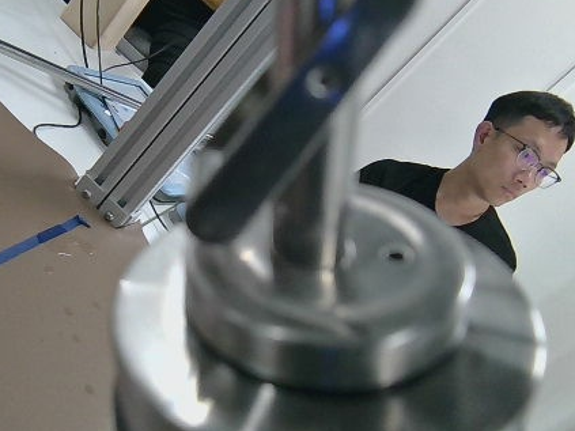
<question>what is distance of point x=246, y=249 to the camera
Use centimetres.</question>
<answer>13.2 cm</answer>
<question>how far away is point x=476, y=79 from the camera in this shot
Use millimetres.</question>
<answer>2395 mm</answer>
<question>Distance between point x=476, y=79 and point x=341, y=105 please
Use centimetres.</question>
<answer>243.0 cm</answer>
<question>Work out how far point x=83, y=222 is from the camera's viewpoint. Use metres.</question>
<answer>0.602 m</answer>
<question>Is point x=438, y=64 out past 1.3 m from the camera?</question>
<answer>yep</answer>
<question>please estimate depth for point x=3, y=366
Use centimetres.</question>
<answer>41.5 cm</answer>
